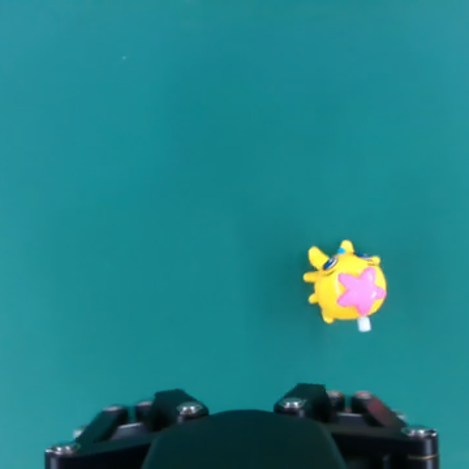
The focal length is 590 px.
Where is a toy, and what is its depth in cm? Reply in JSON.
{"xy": [348, 279], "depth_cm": 40.4}
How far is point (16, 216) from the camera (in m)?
0.431
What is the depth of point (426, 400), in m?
0.427
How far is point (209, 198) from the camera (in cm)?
42.9
